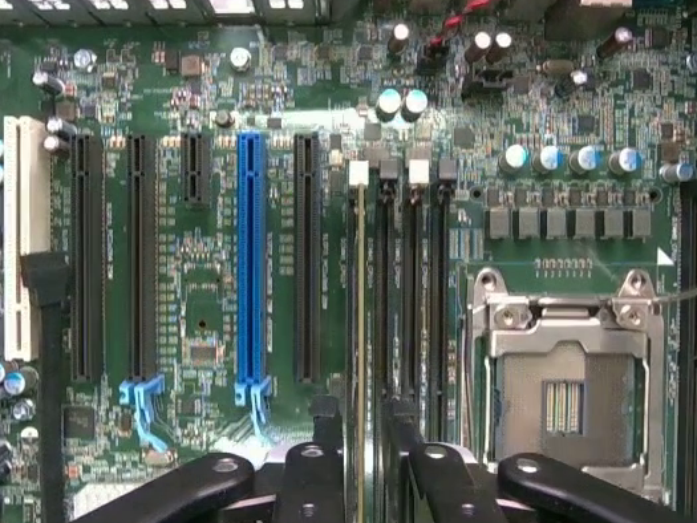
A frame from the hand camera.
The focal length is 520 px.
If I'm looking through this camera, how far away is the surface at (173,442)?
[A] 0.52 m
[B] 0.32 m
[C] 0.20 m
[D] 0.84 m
[C]
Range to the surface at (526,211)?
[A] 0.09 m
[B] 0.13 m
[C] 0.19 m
[C]
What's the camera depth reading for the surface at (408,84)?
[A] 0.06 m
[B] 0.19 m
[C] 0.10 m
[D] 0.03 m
[B]
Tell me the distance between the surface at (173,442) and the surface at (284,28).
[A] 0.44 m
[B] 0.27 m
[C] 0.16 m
[C]
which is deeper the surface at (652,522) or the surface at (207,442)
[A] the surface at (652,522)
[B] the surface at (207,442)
[B]
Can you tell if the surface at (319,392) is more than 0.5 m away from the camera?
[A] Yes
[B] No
[B]
